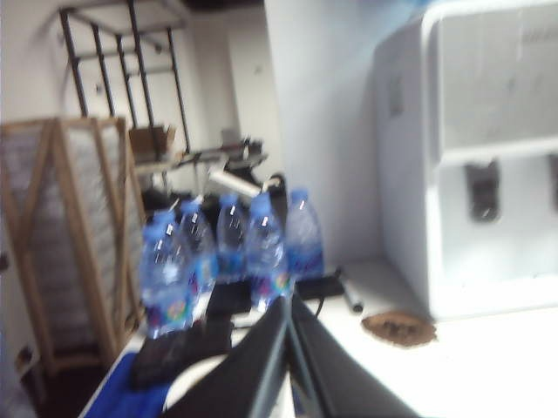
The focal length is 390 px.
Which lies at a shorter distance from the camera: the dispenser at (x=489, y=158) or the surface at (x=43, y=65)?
the dispenser at (x=489, y=158)
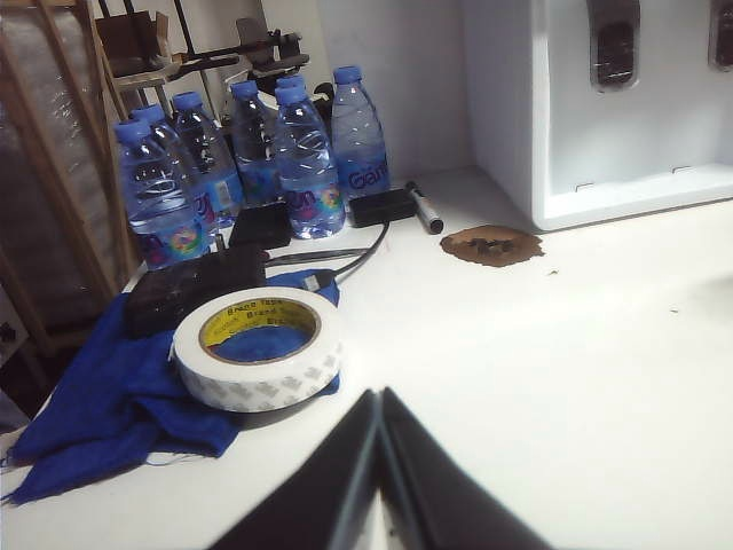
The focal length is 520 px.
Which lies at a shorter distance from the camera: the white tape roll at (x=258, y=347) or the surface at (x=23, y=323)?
the white tape roll at (x=258, y=347)
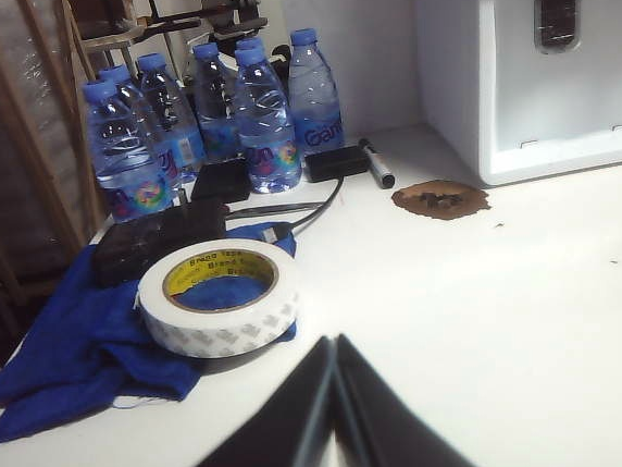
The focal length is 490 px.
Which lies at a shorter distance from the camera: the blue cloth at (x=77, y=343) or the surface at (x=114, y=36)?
the blue cloth at (x=77, y=343)
